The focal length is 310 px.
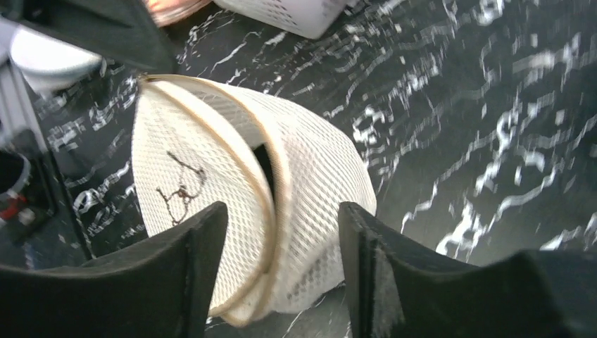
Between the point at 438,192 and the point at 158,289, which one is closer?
the point at 158,289

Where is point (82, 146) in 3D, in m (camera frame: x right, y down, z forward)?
(-0.312, -0.037, 0.434)

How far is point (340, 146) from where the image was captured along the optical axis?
219 mm

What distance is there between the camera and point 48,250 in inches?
14.87

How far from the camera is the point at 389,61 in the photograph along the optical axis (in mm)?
342

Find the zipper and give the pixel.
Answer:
[271,176]

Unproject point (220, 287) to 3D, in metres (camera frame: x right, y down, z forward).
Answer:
(-0.050, 0.073, 0.193)

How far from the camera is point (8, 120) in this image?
0.52 m

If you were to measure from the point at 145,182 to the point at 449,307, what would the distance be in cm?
24.2

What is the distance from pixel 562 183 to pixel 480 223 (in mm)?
73

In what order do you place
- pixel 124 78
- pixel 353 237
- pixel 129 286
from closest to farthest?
1. pixel 129 286
2. pixel 353 237
3. pixel 124 78

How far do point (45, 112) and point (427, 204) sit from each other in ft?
1.93

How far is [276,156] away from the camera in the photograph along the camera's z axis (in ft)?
0.53

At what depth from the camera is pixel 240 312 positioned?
7.49 inches

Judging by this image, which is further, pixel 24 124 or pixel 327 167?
pixel 24 124

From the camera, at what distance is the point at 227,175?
17.6cm

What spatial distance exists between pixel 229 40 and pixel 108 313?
1.436 ft

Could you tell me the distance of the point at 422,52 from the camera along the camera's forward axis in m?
0.33
